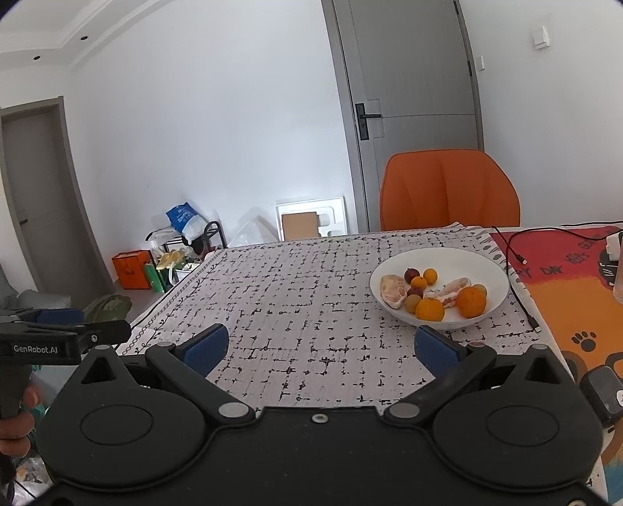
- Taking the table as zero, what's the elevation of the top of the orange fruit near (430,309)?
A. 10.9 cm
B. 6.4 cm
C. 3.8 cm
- C.
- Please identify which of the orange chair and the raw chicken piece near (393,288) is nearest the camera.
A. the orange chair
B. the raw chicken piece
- B.
